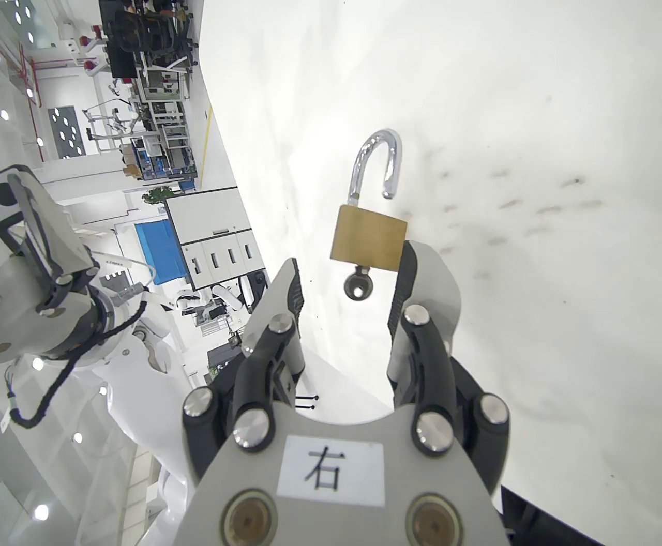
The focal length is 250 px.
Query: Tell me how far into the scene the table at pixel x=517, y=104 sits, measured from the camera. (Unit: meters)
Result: I'd say 0.091 m.
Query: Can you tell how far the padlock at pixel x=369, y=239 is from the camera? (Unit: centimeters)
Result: It's 13.2 cm away.
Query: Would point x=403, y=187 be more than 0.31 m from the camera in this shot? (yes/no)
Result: no
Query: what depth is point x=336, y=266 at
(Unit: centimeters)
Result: Depth: 25.6 cm.
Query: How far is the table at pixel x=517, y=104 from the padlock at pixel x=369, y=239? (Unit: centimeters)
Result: I'd say 8.1 cm.
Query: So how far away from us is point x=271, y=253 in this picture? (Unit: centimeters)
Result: Depth: 45.8 cm.
